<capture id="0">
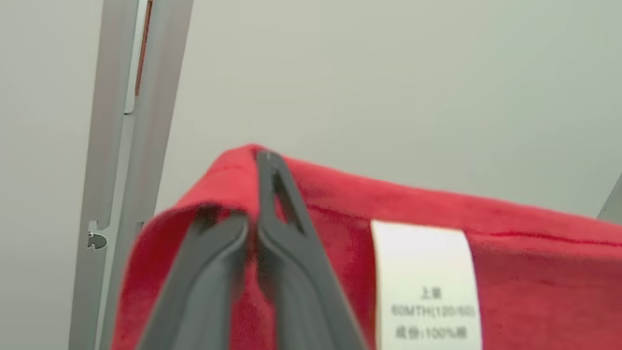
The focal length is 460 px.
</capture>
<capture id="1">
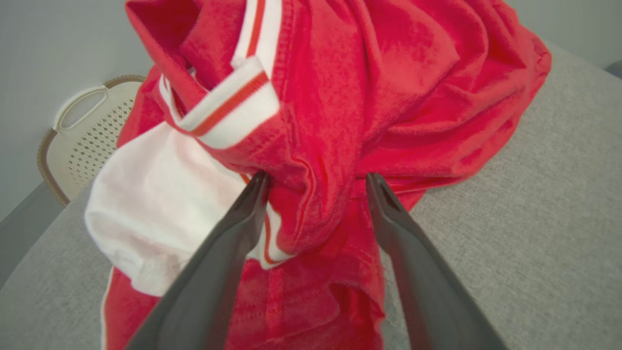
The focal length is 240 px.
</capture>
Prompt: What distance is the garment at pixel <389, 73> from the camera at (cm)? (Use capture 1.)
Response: 10.8

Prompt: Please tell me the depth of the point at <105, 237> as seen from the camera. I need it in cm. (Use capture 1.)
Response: 10.5

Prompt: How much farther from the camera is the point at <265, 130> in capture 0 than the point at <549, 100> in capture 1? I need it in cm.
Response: 36.9

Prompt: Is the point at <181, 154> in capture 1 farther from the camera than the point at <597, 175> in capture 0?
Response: No.

